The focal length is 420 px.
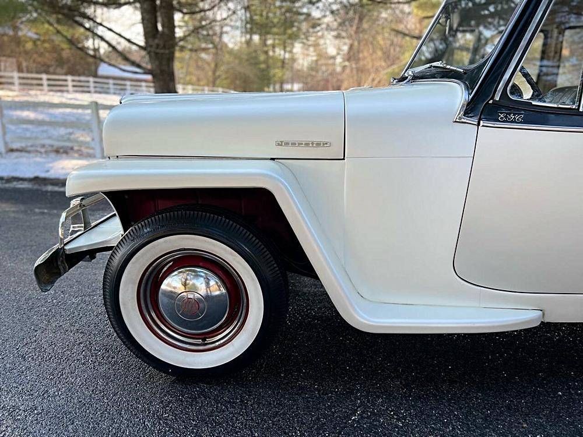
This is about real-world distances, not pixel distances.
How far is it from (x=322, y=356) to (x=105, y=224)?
59.4 inches

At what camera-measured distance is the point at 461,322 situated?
1767 mm

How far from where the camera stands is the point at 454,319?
1781 mm

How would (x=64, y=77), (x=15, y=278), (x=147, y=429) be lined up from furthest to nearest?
1. (x=64, y=77)
2. (x=15, y=278)
3. (x=147, y=429)

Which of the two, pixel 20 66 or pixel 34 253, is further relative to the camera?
pixel 20 66

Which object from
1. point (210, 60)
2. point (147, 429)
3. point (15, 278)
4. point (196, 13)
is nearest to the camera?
point (147, 429)

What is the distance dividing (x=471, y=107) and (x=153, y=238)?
144cm

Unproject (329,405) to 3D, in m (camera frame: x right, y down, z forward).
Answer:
(0.16, 0.81, 1.81)

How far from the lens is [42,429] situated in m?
1.68

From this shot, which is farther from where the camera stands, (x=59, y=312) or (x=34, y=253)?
(x=34, y=253)

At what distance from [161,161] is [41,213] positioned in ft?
12.2

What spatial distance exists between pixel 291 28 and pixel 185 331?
12.1m

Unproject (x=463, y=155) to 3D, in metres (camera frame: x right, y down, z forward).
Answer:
(0.69, -0.26, 1.68)

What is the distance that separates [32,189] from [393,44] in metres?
15.2

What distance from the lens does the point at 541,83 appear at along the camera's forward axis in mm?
2918

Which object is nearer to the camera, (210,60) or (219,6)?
(219,6)

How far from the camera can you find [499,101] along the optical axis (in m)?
1.68

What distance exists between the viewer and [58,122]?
7.98 meters

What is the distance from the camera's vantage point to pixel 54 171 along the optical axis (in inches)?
281

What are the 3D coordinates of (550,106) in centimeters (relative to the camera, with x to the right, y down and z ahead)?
(104, -45, 168)

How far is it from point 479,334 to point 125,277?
6.38ft

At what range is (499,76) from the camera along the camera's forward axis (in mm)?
1700

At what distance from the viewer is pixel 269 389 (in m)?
1.91
